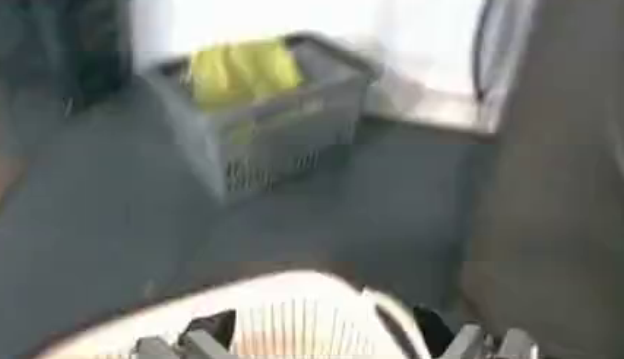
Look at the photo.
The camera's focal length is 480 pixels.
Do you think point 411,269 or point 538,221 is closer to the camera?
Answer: Point 538,221
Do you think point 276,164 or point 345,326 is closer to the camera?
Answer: Point 345,326
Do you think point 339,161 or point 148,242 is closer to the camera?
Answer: Point 148,242
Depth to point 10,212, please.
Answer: 110.5 centimeters
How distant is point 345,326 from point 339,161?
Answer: 74.3 centimeters
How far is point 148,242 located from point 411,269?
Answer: 53.6 centimeters
